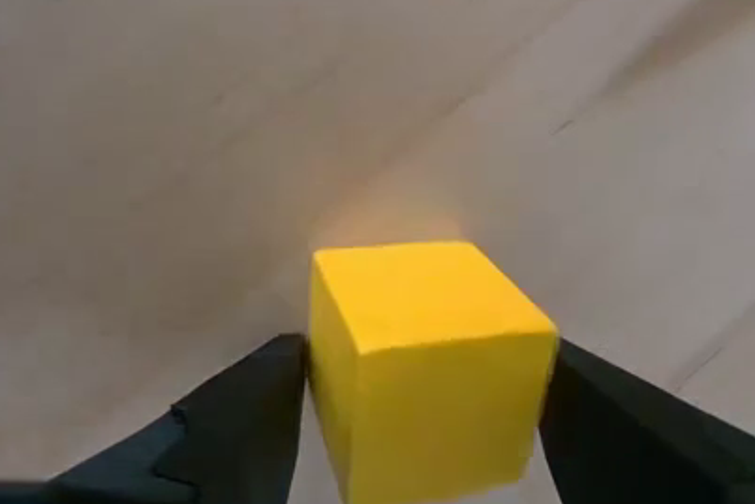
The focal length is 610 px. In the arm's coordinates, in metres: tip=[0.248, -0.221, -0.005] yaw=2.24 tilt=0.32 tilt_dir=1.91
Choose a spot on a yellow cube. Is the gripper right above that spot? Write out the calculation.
Yellow cube: pixel (432, 339)
Going straight down, the gripper lands at: (428, 365)
Gap right in the image ≈ -0.009 m
Gap up in the image ≈ 0.021 m
Image right, in the arm's axes = (cos(yaw), sin(yaw)) = (cos(2.24), sin(2.24)) = (-0.620, 0.784)
Image up, in the arm's axes = (-sin(yaw), cos(yaw)) = (-0.784, -0.620)
Move = gap right × image right + gap up × image up = -0.009 × (-0.620, 0.784) + 0.021 × (-0.784, -0.620) = (-0.011, -0.020) m
Target = tip + move = (0.248, -0.221) + (-0.011, -0.020) = (0.237, -0.241) m
Length of the move = √((-0.011)² + (-0.020)²) = 0.023 m
Lined up (within 0.02 m)? 0.023 ≥ 0.02, so no
